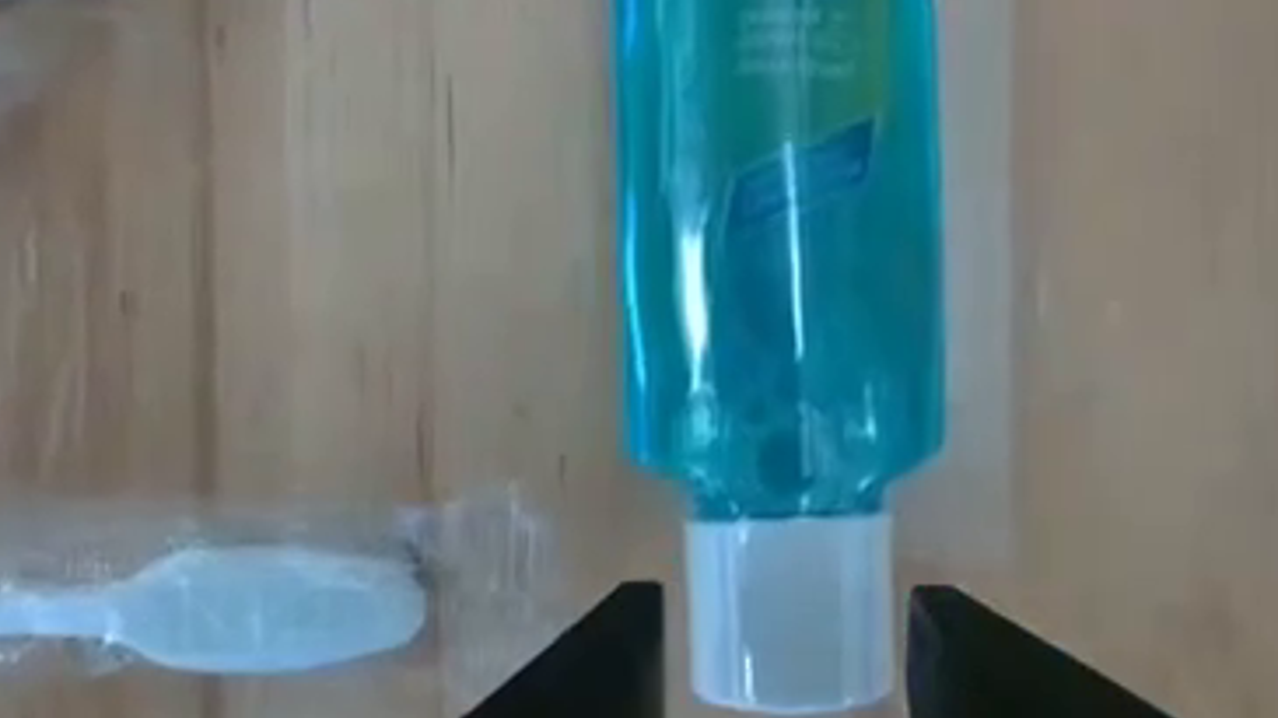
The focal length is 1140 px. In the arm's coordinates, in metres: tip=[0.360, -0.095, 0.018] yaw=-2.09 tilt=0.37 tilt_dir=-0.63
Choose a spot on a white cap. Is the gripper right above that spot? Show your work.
White cap: pixel (789, 618)
Going straight down, the gripper lands at: (779, 613)
Offset right in the picture ~ 0.001 m
Offset up in the picture ~ 0.000 m
Picture right, in the arm's axes = (cos(yaw), sin(yaw)) = (cos(-2.09), sin(-2.09)) = (-0.496, -0.868)
Picture up, in the arm's axes = (-sin(yaw), cos(yaw)) = (0.868, -0.496)
Move = offset right * picture right + offset up * picture up = 0.001 * (-0.496, -0.868) + 0.000 * (0.868, -0.496) = (0.000, -0.001) m
Goal = tip + move = (0.360, -0.095) + (0.000, -0.001) = (0.360, -0.096) m
Length of the move = sqrt(0.000**2 + (-0.001)**2) = 0.001 m
Lined up (within 0.02 m)? 0.001 < 0.02, so yes
